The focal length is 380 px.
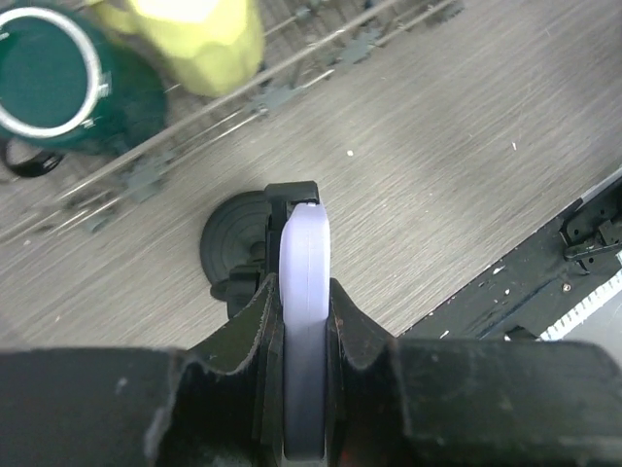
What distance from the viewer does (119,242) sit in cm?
34.6

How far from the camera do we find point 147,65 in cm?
27.7

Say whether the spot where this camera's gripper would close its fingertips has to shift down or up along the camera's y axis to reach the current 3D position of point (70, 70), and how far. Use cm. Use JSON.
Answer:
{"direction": "up", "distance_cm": 11.1}

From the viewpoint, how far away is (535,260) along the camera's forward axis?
43.1 centimetres

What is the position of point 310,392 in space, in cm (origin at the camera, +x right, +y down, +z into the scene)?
(0.0, 4.2, 10.3)

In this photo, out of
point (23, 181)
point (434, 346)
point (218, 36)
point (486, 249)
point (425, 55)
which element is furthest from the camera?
point (486, 249)

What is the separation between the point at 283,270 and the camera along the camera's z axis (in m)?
0.106

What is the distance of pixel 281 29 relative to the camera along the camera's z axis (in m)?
0.351

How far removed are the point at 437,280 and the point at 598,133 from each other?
254 millimetres

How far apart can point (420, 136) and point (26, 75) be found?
325 mm

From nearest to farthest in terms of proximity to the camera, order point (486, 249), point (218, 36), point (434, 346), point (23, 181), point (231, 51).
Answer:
1. point (434, 346)
2. point (218, 36)
3. point (231, 51)
4. point (23, 181)
5. point (486, 249)

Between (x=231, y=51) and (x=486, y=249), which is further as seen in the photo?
(x=486, y=249)

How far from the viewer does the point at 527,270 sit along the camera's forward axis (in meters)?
0.430

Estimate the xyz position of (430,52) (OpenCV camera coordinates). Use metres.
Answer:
(0.119, -0.186, 0.384)

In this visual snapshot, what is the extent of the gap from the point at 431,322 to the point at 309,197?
304mm

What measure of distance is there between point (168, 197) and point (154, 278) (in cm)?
7.6

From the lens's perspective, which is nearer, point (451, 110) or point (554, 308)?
point (451, 110)

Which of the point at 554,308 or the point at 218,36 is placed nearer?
the point at 218,36

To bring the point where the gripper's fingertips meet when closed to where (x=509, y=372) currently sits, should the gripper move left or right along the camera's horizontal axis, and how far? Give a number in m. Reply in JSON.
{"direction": "right", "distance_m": 0.021}

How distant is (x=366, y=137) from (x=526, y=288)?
0.827 ft

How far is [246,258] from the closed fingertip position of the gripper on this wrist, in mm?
212

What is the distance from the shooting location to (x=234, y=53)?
0.247 m

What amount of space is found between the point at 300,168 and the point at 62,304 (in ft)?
0.823

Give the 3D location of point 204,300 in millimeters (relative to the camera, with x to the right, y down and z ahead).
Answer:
(-103, 62, 366)

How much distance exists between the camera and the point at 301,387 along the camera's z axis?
0.103 m

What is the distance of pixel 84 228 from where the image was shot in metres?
0.339

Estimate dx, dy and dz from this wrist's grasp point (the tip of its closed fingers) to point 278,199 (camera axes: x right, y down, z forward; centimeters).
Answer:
(-1.1, -3.3, 1.4)
